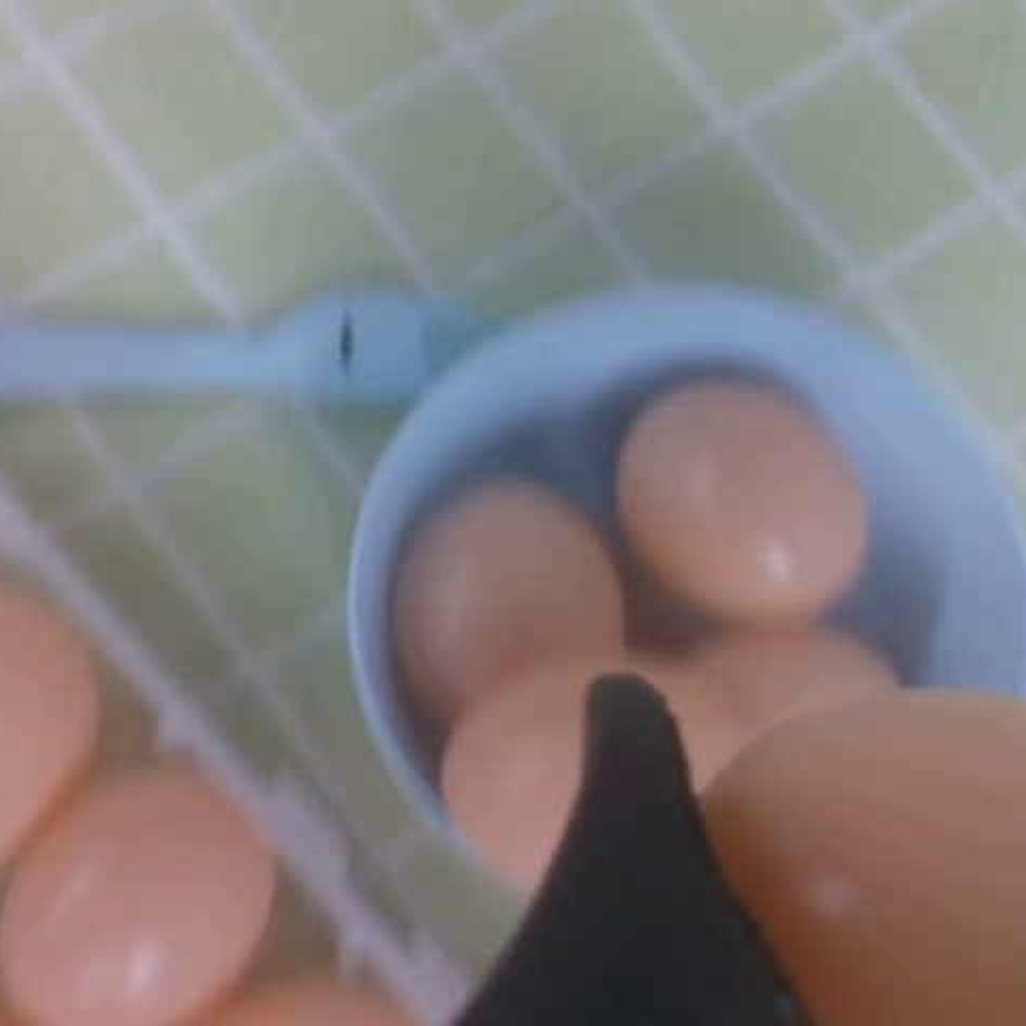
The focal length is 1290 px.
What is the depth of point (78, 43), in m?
0.309
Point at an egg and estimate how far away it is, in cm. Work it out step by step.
Location: (738, 492)
Edges: (618, 501), (864, 501)
Span in the image = 864 - 618 = 246 px
Real span ≈ 4.7 cm
Distance from the camera = focal length × real span / span in the image = 1290 × 4.7 / 246 = 24.6 cm
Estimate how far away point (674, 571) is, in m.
0.242
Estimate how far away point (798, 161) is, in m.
0.308
